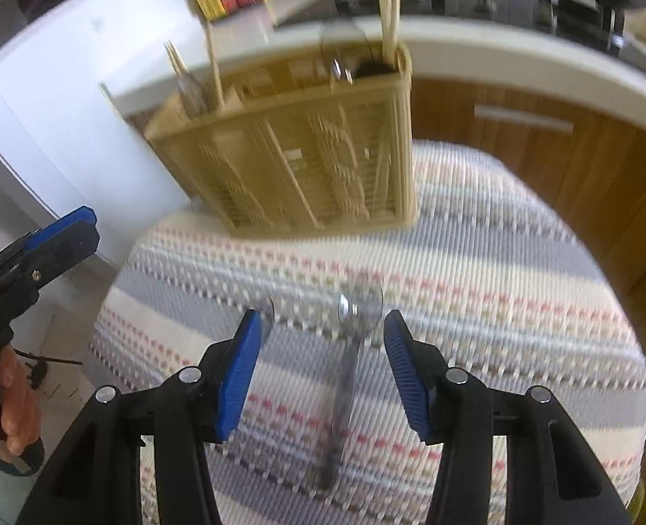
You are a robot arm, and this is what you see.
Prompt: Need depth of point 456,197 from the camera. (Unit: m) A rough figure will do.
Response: Approx. 0.26 metres.

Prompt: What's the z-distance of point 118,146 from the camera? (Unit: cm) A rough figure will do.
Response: Approx. 47 centimetres.

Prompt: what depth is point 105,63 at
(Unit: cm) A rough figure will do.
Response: Approx. 37 centimetres.

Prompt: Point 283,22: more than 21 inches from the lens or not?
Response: No.

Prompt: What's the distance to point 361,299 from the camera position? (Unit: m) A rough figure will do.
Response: Approx. 0.24 metres.

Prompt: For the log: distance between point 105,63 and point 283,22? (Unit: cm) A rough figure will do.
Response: Approx. 37 centimetres.

